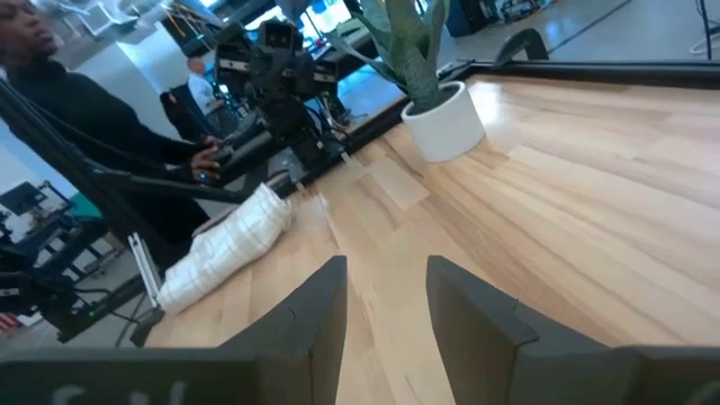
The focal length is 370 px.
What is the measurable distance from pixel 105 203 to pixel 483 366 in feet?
2.523

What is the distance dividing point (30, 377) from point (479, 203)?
0.395 metres

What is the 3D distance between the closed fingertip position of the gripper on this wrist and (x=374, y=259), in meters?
0.307

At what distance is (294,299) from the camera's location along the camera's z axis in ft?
0.245

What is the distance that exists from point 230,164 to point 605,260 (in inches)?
39.56

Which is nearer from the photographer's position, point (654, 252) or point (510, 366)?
point (510, 366)

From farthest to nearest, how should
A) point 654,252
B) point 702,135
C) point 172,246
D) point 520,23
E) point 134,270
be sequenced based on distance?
1. point 520,23
2. point 134,270
3. point 172,246
4. point 702,135
5. point 654,252

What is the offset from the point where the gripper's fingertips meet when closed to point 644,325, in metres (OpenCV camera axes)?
(0.162, 0.055, 0.107)

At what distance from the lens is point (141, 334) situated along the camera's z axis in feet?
1.901

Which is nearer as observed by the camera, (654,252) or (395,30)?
(654,252)

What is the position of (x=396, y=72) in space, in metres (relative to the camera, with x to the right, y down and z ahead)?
(0.052, -0.171, 0.473)

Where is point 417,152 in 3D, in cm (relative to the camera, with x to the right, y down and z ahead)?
(9.8, -8.2, 57.9)

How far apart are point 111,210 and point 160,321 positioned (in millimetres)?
240

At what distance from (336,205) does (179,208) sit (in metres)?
0.444

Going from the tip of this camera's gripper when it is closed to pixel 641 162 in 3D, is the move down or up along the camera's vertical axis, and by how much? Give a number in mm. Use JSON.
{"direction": "up", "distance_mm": 55}

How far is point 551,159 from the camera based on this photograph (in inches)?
15.21

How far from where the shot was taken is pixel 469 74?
2.445 feet

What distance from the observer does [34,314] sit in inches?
28.65

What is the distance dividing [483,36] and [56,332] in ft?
17.173

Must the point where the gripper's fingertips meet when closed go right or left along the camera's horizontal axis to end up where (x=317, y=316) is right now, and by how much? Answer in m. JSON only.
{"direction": "left", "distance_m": 0.018}

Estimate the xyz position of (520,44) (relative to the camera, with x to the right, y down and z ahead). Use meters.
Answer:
(0.291, -0.282, 0.638)

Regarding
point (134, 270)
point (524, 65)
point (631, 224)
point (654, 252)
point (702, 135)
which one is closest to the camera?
point (654, 252)

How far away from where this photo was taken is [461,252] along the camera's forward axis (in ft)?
1.139

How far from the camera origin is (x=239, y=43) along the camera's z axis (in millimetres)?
530

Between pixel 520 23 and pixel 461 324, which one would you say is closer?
pixel 461 324

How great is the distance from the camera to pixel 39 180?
423.8cm

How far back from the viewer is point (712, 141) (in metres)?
0.297
